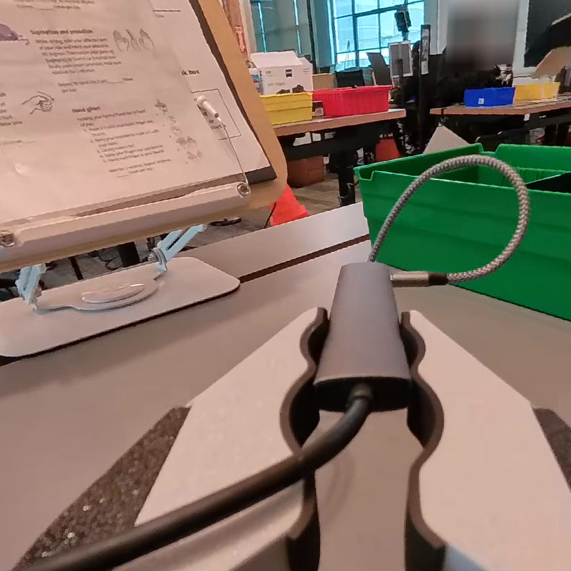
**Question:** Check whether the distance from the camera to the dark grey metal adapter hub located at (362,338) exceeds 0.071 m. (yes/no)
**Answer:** yes

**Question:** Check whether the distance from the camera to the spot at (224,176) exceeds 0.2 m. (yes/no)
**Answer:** yes

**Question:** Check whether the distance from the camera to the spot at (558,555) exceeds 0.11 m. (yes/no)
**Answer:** no

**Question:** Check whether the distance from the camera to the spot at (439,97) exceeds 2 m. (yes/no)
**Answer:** yes

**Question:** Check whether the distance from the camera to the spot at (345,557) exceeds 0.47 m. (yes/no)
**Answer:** no

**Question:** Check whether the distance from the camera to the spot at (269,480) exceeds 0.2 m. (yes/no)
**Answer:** no

